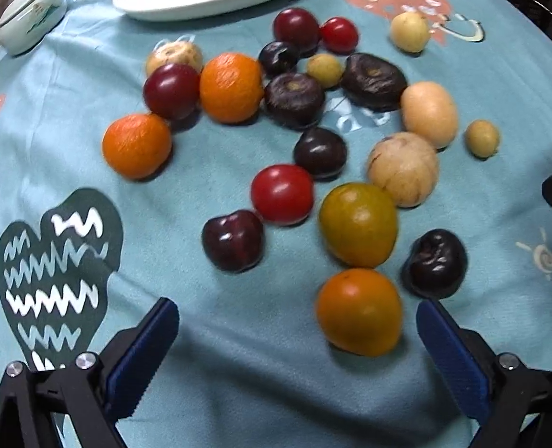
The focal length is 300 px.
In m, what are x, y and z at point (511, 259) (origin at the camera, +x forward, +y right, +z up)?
(0.137, 0.144, -0.024)

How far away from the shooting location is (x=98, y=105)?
204mm

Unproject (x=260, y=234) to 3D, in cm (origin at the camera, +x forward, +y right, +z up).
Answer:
(14.3, -0.8, -0.5)

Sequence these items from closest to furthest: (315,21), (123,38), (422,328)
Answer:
1. (422,328)
2. (315,21)
3. (123,38)

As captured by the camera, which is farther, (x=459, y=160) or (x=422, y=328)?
(x=459, y=160)

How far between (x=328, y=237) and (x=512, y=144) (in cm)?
18.0

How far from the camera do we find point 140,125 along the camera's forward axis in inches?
6.05

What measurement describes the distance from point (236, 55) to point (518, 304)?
8.61 inches

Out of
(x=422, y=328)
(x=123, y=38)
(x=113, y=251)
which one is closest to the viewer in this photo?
(x=422, y=328)

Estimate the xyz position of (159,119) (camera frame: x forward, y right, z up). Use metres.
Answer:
(0.163, -0.072, 0.063)

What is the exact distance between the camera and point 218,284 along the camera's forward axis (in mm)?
148

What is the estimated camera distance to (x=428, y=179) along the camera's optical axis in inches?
5.30

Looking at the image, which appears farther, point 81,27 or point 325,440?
point 81,27

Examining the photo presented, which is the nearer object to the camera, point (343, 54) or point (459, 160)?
point (459, 160)

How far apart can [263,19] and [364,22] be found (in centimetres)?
9.6

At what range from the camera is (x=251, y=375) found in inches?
5.05

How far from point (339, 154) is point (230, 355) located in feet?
0.386

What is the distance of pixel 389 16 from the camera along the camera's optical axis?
0.227 metres

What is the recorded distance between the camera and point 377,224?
0.414 ft

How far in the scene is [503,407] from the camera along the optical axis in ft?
0.141

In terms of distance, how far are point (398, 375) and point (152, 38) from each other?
13.07 inches

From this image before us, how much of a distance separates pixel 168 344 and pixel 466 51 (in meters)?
0.336

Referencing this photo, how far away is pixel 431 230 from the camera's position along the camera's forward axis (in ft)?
0.449
